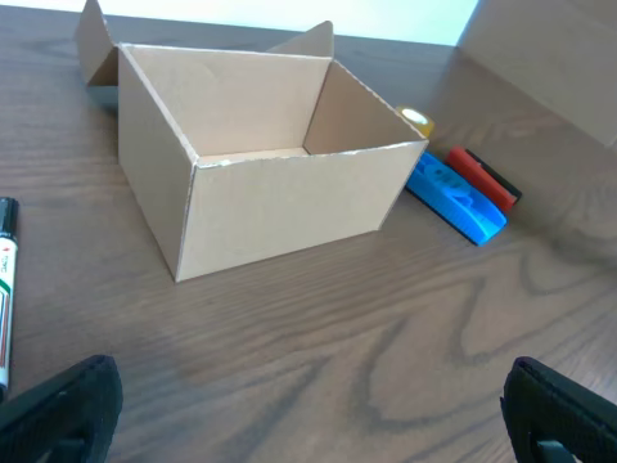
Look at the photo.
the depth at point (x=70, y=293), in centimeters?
Around 25.1cm.

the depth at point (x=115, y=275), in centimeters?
Around 26.9cm.

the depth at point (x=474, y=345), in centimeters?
Around 32.2cm.

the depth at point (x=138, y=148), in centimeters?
Around 29.2cm.

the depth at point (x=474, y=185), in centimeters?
Around 50.1cm.

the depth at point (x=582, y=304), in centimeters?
Around 40.6cm.

